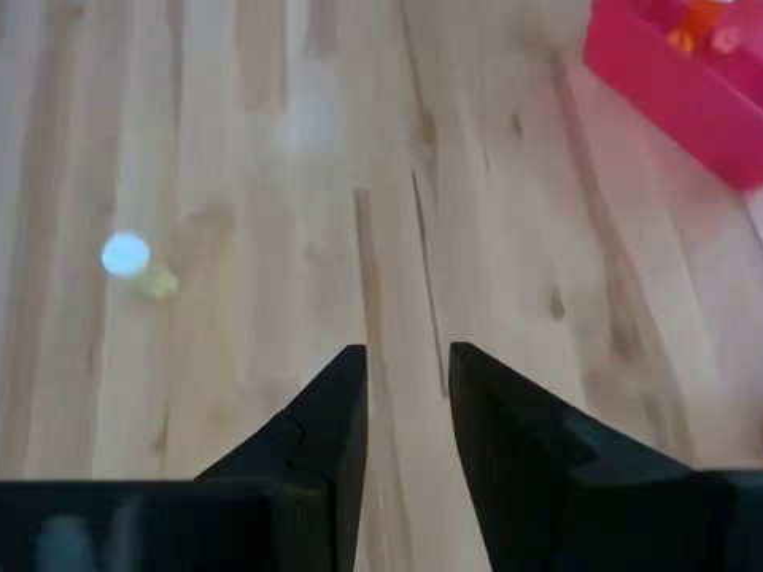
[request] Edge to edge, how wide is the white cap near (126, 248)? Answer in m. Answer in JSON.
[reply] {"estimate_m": 0.027}
